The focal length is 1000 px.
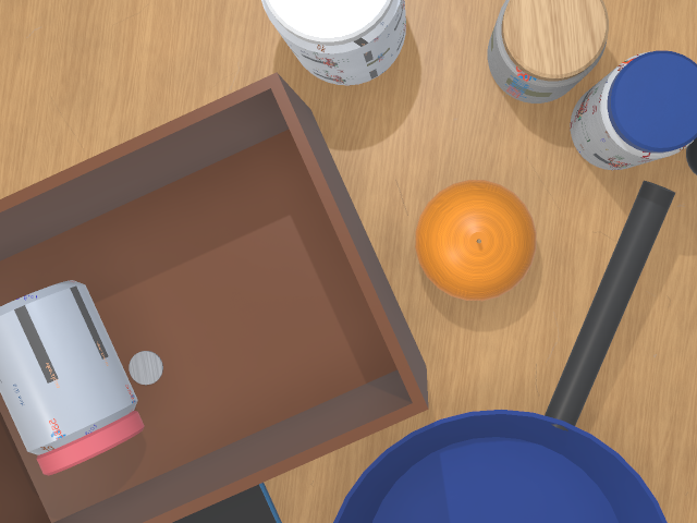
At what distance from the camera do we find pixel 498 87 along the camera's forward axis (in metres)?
0.70

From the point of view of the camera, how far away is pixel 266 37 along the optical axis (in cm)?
71.3

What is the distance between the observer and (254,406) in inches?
28.31

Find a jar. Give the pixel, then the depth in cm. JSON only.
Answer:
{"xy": [546, 46], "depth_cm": 59.5}

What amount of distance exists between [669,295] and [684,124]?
0.18 m

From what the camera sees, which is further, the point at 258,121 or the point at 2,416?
the point at 2,416

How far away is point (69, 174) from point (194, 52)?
19.7 centimetres

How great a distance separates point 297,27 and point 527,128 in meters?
0.21

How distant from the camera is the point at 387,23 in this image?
573 millimetres

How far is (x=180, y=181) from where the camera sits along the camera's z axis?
2.354 feet

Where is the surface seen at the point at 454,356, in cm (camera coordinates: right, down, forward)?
(7.6, 6.8, 71.1)

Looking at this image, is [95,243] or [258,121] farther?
[95,243]

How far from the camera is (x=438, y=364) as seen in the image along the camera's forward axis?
712mm

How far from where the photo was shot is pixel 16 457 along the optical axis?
28.60 inches

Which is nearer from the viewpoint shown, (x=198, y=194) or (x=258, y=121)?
(x=258, y=121)

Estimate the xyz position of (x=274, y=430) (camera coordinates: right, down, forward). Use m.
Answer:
(-0.050, 0.115, 0.683)

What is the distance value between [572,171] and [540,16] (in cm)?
14.1

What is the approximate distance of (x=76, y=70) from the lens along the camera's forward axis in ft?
2.37
